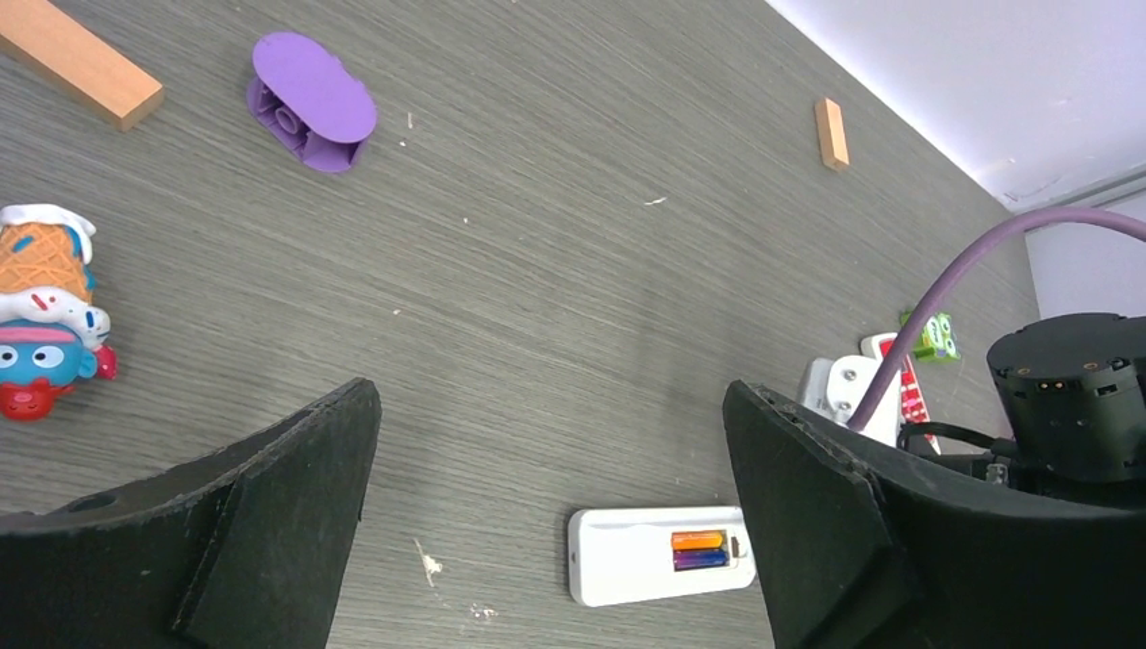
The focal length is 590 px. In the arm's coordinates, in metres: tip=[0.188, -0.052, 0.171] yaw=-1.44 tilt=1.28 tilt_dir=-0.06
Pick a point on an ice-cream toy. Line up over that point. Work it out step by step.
Ice-cream toy: pixel (47, 311)
Where the gripper would land: (381, 466)
Gap right in the image ≈ -0.131 m
Gap up in the image ≈ 0.040 m
Image right, in the arm's axes = (cos(yaw), sin(yaw)) = (cos(-1.44), sin(-1.44)) = (0.130, -0.991)
Image up, in the arm's axes = (-sin(yaw), cos(yaw)) = (0.991, 0.130)
Move = gap right × image right + gap up × image up = -0.131 × (0.130, -0.991) + 0.040 × (0.991, 0.130) = (0.023, 0.135) m
Goal = tip + move = (0.188, -0.052) + (0.023, 0.135) = (0.211, 0.083) m
Length of the move = √(0.023² + 0.135²) = 0.137 m
Lined up before moving (within 0.02 m)? 0.137 ≥ 0.02, so no
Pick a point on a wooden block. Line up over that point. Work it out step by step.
Wooden block: pixel (79, 69)
Where the gripper would land: (381, 466)
Gap right in the image ≈ -0.151 m
Gap up in the image ≈ 0.155 m
Image right, in the arm's axes = (cos(yaw), sin(yaw)) = (cos(-1.44), sin(-1.44)) = (0.130, -0.991)
Image up, in the arm's axes = (-sin(yaw), cos(yaw)) = (0.991, 0.130)
Move = gap right × image right + gap up × image up = -0.151 × (0.130, -0.991) + 0.155 × (0.991, 0.130) = (0.134, 0.170) m
Goal = tip + move = (0.188, -0.052) + (0.134, 0.170) = (0.322, 0.118) m
Length of the move = √(0.134² + 0.170²) = 0.216 m
Lined up before moving (within 0.02 m)? 0.216 ≥ 0.02, so no
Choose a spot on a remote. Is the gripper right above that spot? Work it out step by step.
Remote: pixel (635, 557)
Where the gripper would land: (381, 466)
Gap right in the image ≈ 0.137 m
Gap up in the image ≈ -0.042 m
Image right, in the arm's axes = (cos(yaw), sin(yaw)) = (cos(-1.44), sin(-1.44)) = (0.130, -0.991)
Image up, in the arm's axes = (-sin(yaw), cos(yaw)) = (0.991, 0.130)
Move = gap right × image right + gap up × image up = 0.137 × (0.130, -0.991) + (-0.042) × (0.991, 0.130) = (-0.024, -0.141) m
Goal = tip + move = (0.188, -0.052) + (-0.024, -0.141) = (0.164, -0.193) m
Length of the move = √((-0.024)² + (-0.141)²) = 0.143 m
Lined up (within 0.02 m)? 0.143 ≥ 0.02, so no
